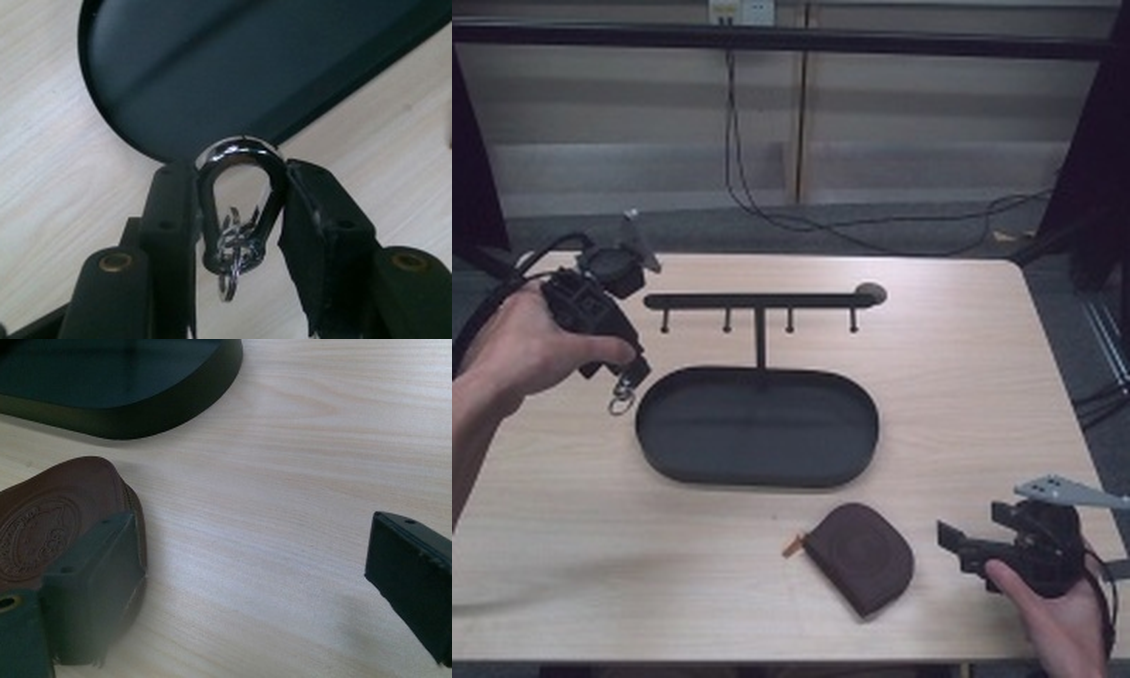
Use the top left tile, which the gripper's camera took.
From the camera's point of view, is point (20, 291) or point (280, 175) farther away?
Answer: Point (20, 291).
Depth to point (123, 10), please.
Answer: 266 mm.
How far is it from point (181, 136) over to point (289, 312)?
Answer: 148 mm.
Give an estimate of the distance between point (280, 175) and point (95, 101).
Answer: 199 mm.
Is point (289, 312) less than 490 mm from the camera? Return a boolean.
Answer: True
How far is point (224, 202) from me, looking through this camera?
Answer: 290 mm.
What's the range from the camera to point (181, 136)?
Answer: 280 mm.
